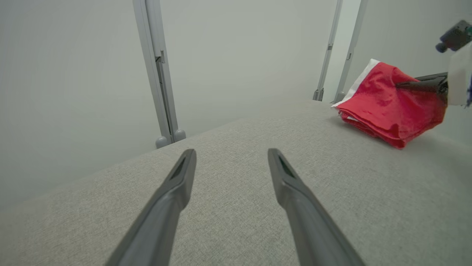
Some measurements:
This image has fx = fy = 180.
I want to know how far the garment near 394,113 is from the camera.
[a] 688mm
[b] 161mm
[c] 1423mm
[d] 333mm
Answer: [d]
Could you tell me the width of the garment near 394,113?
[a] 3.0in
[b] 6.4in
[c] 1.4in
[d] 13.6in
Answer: [b]
